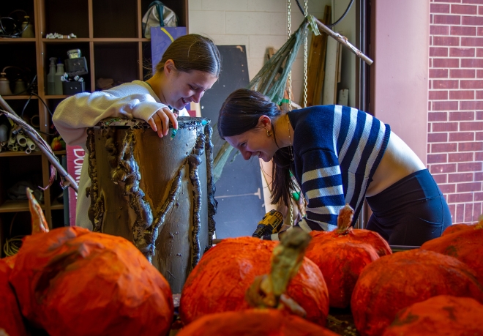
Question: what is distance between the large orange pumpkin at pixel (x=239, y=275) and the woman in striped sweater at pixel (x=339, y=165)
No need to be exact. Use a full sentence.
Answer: In the real scene, the large orange pumpkin at pixel (x=239, y=275) and the woman in striped sweater at pixel (x=339, y=165) are separated by 4 feet, point to point.

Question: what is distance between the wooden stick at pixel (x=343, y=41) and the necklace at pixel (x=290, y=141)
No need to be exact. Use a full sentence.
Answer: In the real scene, the wooden stick at pixel (x=343, y=41) and the necklace at pixel (x=290, y=141) are separated by 3 feet, point to point.

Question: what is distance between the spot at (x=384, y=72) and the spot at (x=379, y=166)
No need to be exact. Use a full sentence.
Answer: In the real scene, the spot at (x=384, y=72) and the spot at (x=379, y=166) are separated by 5 feet, point to point.

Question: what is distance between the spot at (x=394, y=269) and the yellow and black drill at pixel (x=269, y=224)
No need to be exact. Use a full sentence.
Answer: In the real scene, the spot at (x=394, y=269) and the yellow and black drill at pixel (x=269, y=224) are separated by 4 feet, point to point.

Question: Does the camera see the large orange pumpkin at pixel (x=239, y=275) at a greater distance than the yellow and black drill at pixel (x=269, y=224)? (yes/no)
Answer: No.

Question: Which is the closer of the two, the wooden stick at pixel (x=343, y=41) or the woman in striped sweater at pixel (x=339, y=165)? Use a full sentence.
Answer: Between the wooden stick at pixel (x=343, y=41) and the woman in striped sweater at pixel (x=339, y=165), the one that comes first in depth is the woman in striped sweater.

